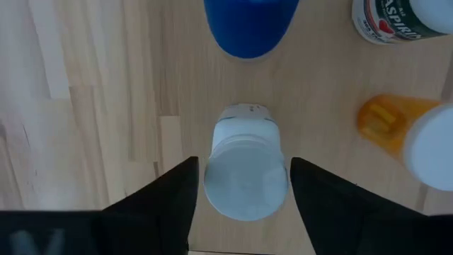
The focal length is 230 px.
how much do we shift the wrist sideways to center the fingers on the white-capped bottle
0.2 cm left
